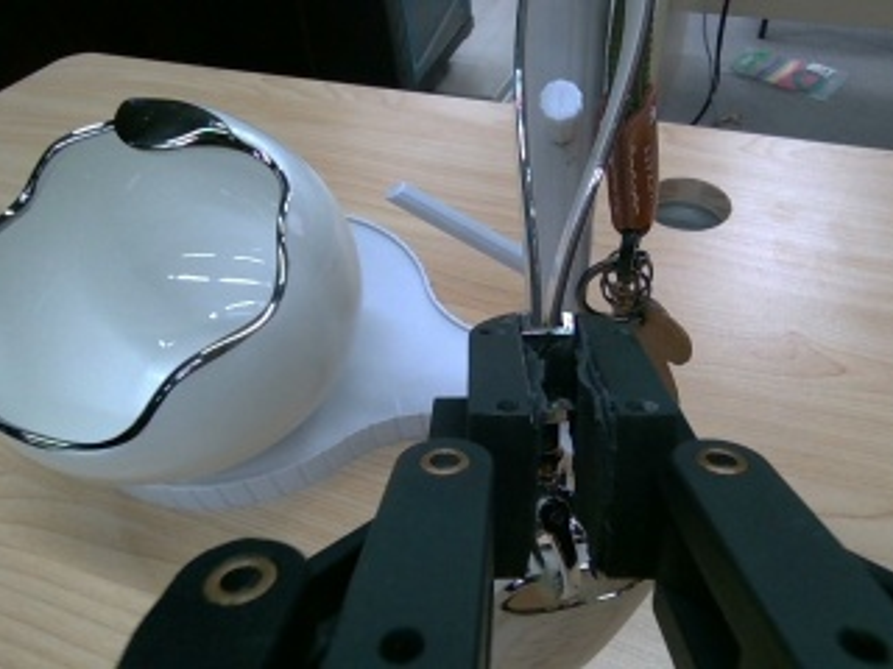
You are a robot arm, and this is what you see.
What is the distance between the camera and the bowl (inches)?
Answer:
9.9 in.
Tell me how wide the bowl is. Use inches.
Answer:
4.8 in.
